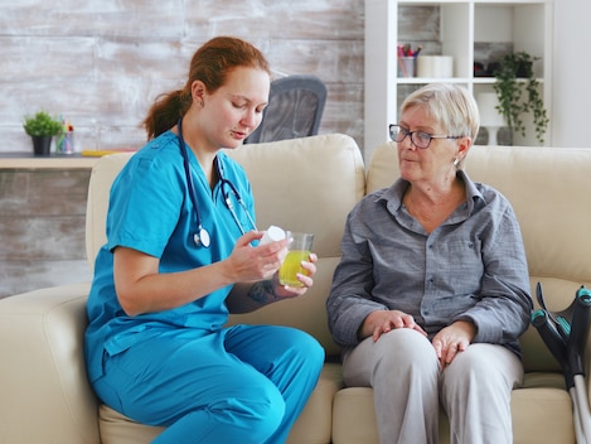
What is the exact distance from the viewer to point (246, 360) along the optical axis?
7.67 feet

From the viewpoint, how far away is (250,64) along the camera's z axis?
227 centimetres

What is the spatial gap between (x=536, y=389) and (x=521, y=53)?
3357 mm

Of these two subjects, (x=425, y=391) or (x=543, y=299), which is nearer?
(x=425, y=391)

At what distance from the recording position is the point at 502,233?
2551 mm

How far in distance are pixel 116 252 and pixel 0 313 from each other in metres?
0.27

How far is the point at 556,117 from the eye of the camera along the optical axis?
531 centimetres

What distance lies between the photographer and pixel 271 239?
210 cm

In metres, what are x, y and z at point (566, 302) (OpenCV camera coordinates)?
(0.65, 0.19, 2.68)

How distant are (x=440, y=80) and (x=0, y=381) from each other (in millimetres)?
3521

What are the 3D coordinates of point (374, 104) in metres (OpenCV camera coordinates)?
(0.38, -0.56, 5.31)

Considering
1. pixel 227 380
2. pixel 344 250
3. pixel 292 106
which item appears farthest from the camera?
pixel 292 106

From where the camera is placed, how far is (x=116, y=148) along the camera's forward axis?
5.24 m

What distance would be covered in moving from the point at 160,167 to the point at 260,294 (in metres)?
0.38

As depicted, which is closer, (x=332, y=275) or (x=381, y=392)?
(x=381, y=392)

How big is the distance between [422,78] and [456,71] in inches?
9.2

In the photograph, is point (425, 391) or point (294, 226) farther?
point (294, 226)

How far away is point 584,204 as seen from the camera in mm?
2712

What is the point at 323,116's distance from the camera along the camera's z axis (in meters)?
5.46

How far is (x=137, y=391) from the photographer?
2186 millimetres

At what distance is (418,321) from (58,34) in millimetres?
3189

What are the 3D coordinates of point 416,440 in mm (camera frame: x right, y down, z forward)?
(237, 429, 2184)

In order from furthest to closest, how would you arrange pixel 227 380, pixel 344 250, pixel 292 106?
pixel 292 106, pixel 344 250, pixel 227 380
